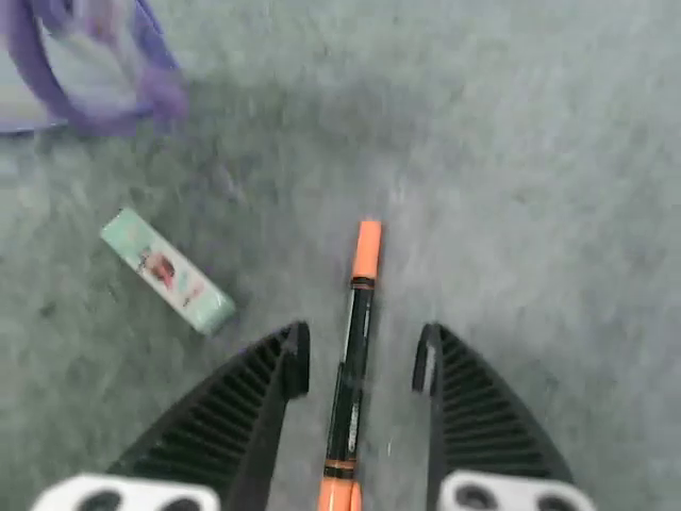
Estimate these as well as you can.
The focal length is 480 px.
Which object lies further away from the lens, the surface at x=551, y=31 or the surface at x=150, y=482?
surface at x=551, y=31
depth from camera for the surface at x=552, y=33
Give it in m. Round it. Just the number.
0.26
Would you say the surface at x=525, y=50 is behind the surface at x=225, y=355, depth-wise, from the camera's view? Write 1 for yes and 0 for no.
1
What distance separates the surface at x=419, y=205 from the camera? Give it in m. Round it. Just the number.
0.22
So how far away from us is the surface at x=655, y=223 in this picture? Give it in m. Round it. Just the number.
0.22
Quick check: how far is the surface at x=551, y=31 from the surface at x=655, y=223? Give it in m. Round it. Just the number.
0.12
